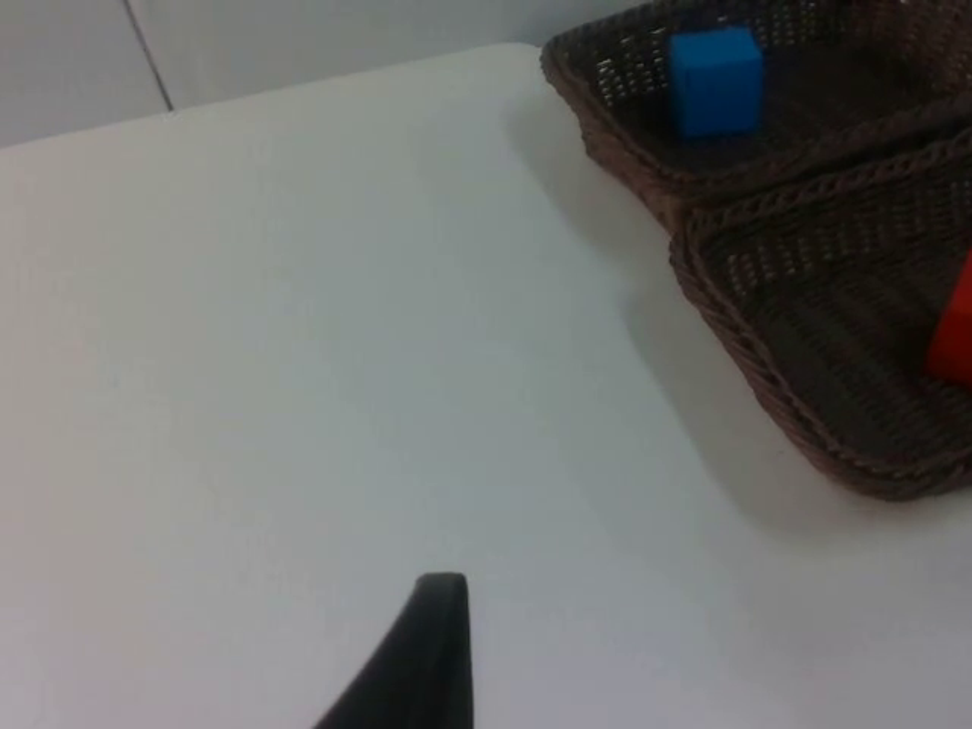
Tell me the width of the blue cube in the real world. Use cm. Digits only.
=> 5.6
